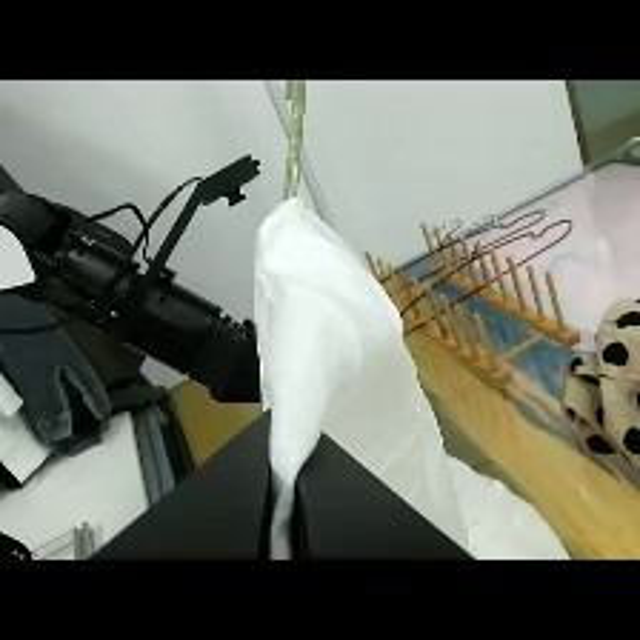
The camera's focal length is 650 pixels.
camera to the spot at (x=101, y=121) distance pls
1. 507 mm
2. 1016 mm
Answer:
2. 1016 mm
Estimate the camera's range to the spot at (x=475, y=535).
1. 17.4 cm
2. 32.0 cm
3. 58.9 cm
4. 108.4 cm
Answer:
3. 58.9 cm
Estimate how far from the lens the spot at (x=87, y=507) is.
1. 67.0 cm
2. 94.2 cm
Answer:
2. 94.2 cm
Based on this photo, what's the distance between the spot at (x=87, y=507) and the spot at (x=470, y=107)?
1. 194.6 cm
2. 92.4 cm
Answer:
2. 92.4 cm
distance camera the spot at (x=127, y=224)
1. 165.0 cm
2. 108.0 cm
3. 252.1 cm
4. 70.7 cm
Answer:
2. 108.0 cm
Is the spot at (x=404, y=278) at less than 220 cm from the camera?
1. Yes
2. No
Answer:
1. Yes
